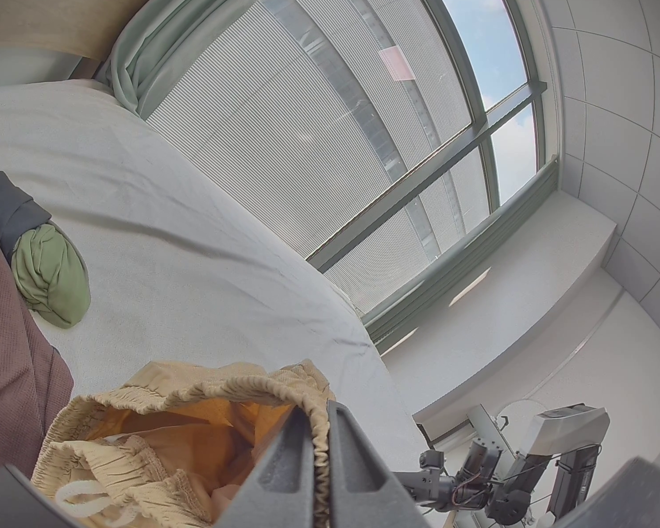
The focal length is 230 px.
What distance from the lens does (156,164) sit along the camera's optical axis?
58.8cm

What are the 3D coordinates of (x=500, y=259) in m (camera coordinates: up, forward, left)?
(0.073, 1.977, -1.683)

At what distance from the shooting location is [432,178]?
1439 millimetres

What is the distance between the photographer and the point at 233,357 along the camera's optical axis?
37.3 cm

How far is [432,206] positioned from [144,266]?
1746mm

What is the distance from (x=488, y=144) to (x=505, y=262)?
3.624ft

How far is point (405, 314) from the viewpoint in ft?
6.647

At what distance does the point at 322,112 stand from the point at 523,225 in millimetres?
2271

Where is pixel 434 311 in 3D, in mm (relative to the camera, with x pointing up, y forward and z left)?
(-448, 2098, -1018)

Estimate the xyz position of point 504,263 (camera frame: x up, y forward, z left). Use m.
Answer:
(0.039, 1.942, -1.700)

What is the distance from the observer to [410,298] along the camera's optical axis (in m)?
1.924

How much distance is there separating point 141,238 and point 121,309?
0.580 ft

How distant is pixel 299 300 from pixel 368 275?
1.018 m

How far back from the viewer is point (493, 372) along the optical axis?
1896 mm

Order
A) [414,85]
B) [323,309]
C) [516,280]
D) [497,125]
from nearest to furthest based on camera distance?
[323,309] < [414,85] < [497,125] < [516,280]

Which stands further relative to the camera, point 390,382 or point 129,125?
point 390,382

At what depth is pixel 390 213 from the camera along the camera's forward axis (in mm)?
1486

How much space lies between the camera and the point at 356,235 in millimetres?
1508

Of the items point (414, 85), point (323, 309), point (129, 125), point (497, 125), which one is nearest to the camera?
point (129, 125)

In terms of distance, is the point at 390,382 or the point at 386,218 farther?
the point at 386,218

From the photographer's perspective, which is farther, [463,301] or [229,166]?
[463,301]

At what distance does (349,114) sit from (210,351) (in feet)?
4.343

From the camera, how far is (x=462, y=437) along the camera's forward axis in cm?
177.6
